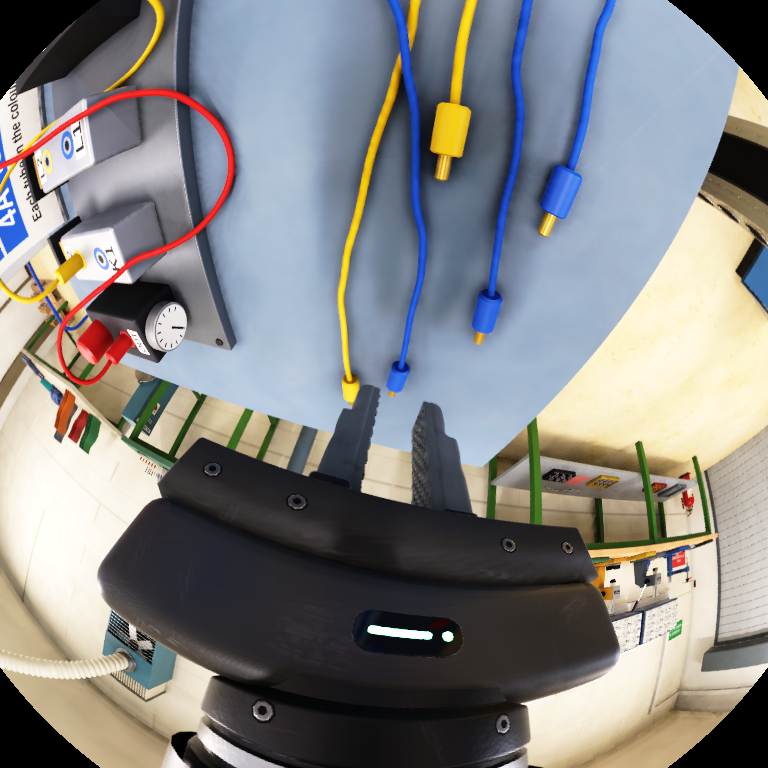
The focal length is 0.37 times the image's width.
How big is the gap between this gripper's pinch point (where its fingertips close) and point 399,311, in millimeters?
66

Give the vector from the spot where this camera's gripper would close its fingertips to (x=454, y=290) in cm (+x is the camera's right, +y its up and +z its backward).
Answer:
(3.4, 6.8, -0.6)

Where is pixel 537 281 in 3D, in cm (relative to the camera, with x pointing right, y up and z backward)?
(8.6, 5.8, -13.9)

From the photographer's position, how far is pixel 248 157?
10.9cm

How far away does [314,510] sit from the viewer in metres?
0.055

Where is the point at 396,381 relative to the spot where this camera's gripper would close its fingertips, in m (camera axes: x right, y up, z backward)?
(0.002, 0.016, -0.060)

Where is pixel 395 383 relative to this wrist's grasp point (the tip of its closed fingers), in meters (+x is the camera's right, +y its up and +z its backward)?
(0.002, 0.014, -0.062)

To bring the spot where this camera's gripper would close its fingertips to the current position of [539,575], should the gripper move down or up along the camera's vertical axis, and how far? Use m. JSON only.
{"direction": "down", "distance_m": 0.031}

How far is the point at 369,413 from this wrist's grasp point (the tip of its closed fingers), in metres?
0.033

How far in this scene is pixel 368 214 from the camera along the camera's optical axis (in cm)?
13.1

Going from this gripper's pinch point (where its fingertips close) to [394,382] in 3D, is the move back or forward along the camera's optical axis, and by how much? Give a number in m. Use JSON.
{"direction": "forward", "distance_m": 0.062}

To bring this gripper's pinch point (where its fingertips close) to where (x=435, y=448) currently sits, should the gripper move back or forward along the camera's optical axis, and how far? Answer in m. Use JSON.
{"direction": "back", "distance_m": 0.041}

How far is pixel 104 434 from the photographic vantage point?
168.9 centimetres

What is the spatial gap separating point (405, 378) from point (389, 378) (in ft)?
0.041

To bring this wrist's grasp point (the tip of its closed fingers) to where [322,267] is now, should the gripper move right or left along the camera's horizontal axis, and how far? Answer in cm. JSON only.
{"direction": "left", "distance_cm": 4.4}

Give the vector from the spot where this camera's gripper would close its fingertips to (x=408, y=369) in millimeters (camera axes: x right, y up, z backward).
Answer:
(11, 24, -57)

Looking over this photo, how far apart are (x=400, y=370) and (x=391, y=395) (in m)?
0.034

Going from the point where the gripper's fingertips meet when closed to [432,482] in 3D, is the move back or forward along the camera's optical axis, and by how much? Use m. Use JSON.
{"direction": "back", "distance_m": 0.059}

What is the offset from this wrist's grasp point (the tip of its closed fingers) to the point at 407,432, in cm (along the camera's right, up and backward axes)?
(1.8, -3.7, -14.6)

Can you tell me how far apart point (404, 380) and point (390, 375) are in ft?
0.036
